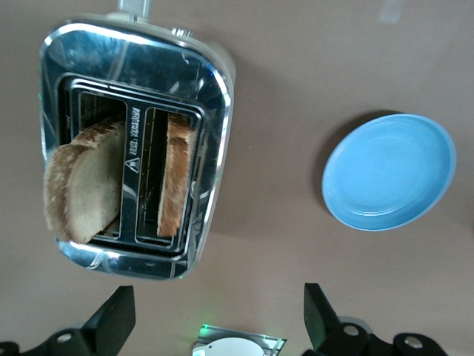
Which is closest to the gripper fingers — the blue plate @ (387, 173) or the toaster?
The toaster.

what depth is the bread slice @ (84, 170) at
0.223 m.

How far to the left or right of where the gripper is pointing is the bread slice @ (84, 170)?
Left 0.111 m.

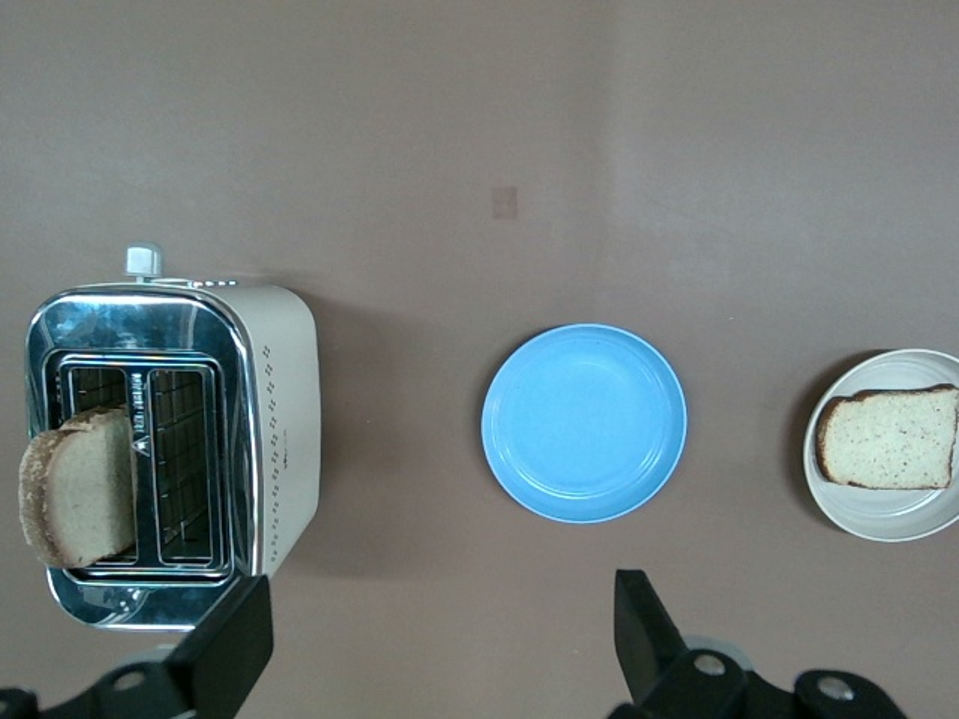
Which is closest to the gripper fingers — the toaster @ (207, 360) or the blue plate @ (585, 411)?
The toaster.

